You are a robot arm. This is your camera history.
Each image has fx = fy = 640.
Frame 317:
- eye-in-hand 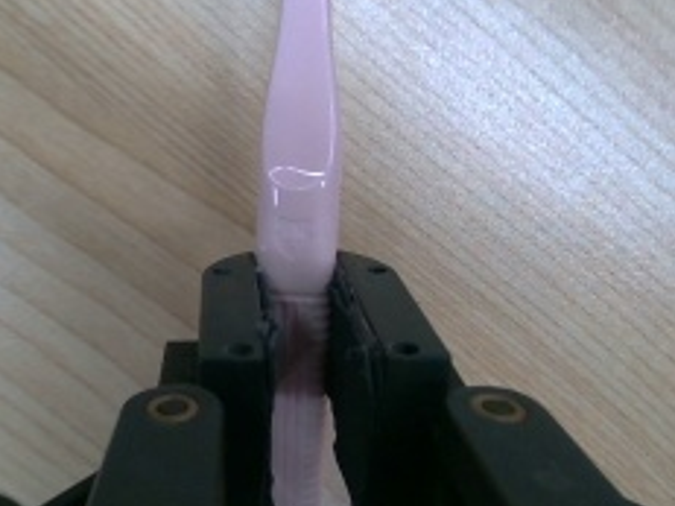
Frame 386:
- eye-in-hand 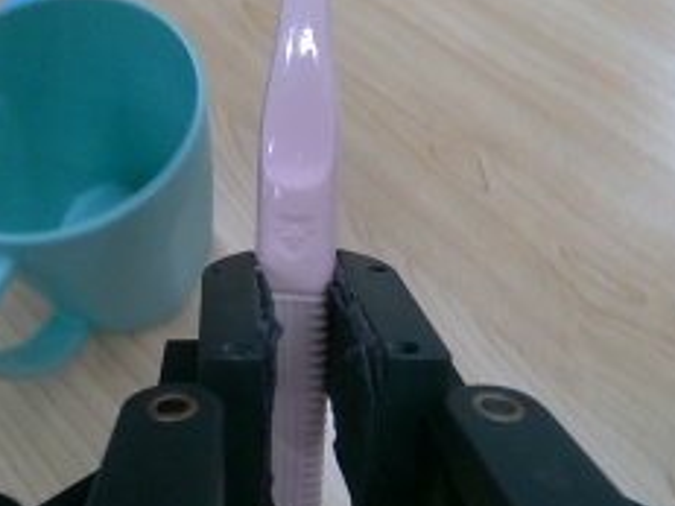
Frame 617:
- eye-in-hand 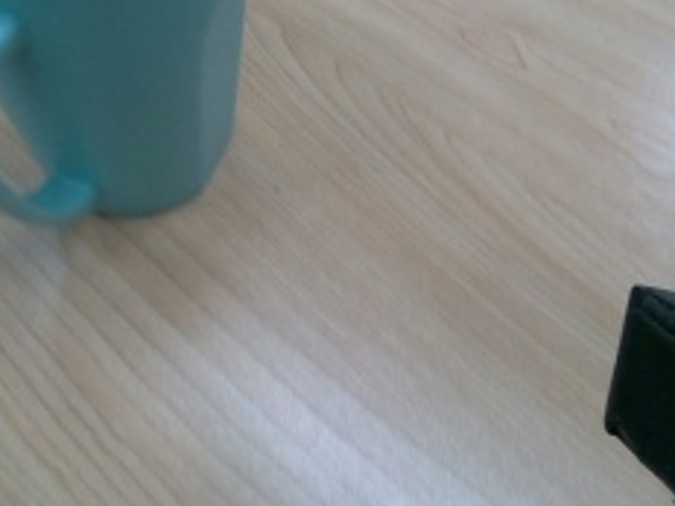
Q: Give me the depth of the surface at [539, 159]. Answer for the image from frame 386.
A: 0.30m
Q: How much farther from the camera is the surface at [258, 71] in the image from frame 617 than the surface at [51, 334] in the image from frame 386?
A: 0.04m
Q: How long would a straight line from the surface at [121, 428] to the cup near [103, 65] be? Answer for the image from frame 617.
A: 0.10m
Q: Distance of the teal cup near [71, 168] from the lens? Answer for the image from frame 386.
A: 0.24m
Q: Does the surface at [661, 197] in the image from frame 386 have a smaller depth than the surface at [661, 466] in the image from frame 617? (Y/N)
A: N
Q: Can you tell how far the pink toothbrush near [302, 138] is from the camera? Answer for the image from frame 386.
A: 0.09m
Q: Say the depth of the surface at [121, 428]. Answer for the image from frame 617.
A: 0.18m
